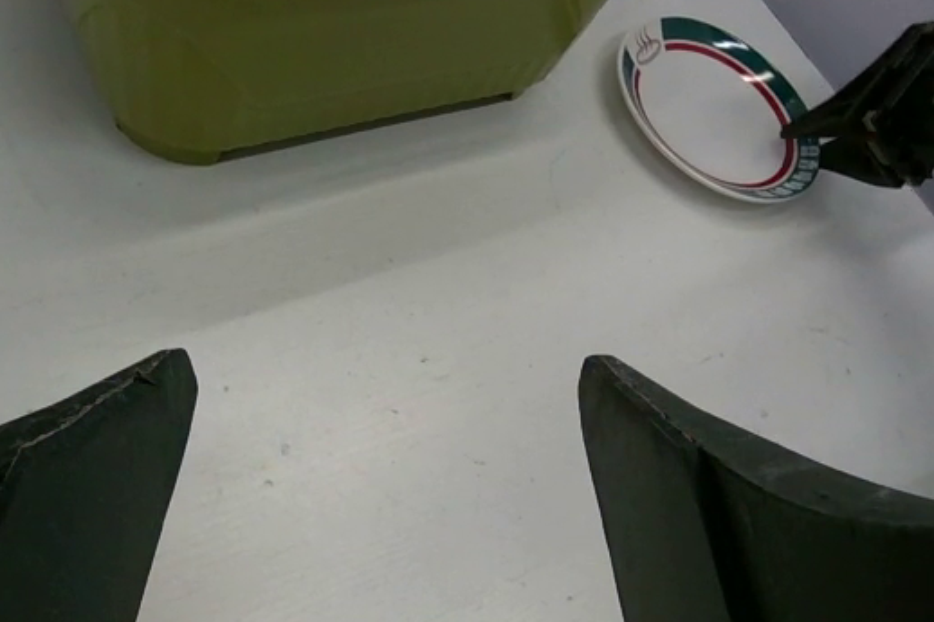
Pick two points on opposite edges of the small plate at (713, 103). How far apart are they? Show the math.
Actual size: about 19.6 cm
Edge pixels: (638, 30), (801, 194)
Apparent size = sqrt((801 - 638)^2 + (194 - 30)^2) = 231 px
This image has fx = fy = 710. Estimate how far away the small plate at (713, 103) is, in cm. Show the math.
Distance = focal length * actual size / apparent size = 710 * 19.6 / 231 = 60.2 cm
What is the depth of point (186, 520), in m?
0.345
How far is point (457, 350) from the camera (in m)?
0.434
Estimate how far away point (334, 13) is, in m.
0.344
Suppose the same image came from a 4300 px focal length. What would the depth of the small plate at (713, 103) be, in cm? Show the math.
Distance = focal length * actual size / apparent size = 4300 * 19.6 / 231 = 364.8 cm
